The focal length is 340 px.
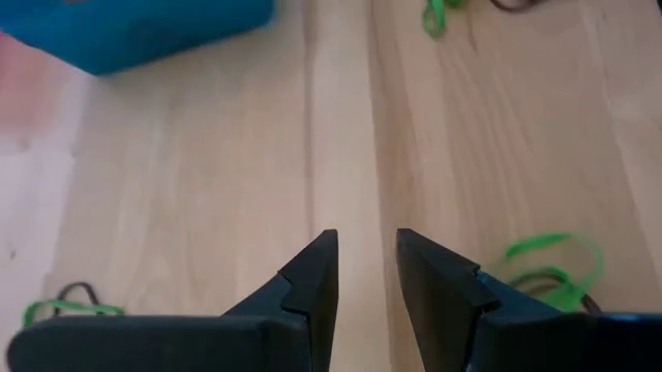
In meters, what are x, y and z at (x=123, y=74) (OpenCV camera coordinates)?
(-0.174, -0.095, 0.274)

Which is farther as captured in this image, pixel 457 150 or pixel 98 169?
pixel 98 169

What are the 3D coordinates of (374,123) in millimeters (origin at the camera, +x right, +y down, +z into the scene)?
(27, -44, 223)

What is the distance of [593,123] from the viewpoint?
0.652 ft

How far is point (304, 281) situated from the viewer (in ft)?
0.23

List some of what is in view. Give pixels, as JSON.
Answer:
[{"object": "green band", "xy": [547, 262]}]

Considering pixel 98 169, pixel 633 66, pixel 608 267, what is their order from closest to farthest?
pixel 608 267
pixel 633 66
pixel 98 169

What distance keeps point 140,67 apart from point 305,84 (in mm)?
145

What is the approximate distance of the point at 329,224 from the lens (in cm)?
21.0

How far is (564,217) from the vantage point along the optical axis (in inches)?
7.38

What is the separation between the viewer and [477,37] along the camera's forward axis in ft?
0.74

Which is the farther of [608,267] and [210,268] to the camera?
[210,268]

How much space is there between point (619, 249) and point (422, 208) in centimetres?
10.5

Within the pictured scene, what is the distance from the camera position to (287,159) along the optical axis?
227mm

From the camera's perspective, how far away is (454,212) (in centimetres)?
19.9

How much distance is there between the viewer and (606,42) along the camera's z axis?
0.691ft

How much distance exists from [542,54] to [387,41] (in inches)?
4.00

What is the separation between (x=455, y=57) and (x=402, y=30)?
4.3 centimetres
